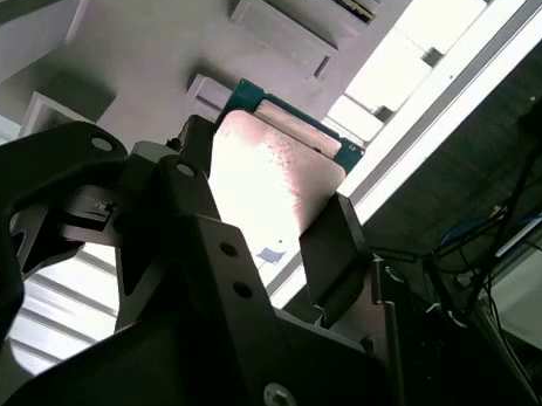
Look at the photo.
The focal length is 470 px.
In this picture, how far from the camera is pixel [35, 315]?
Options: 35.5 centimeters | 58.7 centimeters

35.5 centimeters

In this picture, how far from the camera is pixel [210, 289]?
Options: 11.8 centimeters | 7.9 centimeters

7.9 centimeters

In this picture, how far from the camera is pixel [13, 26]?
Options: 16.1 centimeters | 26.6 centimeters

16.1 centimeters

In this picture, how far from the camera is pixel [513, 159]?
Options: 123.2 centimeters | 62.2 centimeters | 173.4 centimeters | 87.6 centimeters

123.2 centimeters

In this picture, how far from the camera is pixel [301, 386]?
Options: 7.0 centimeters | 14.9 centimeters

7.0 centimeters

